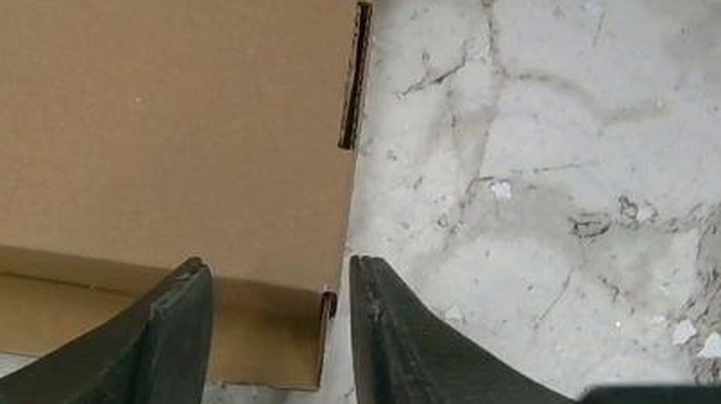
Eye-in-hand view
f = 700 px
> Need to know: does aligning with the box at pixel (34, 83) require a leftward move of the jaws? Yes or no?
Yes.
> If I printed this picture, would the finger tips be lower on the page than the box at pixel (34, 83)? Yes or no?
Yes.
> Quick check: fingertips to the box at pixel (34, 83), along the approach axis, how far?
6.6 cm.
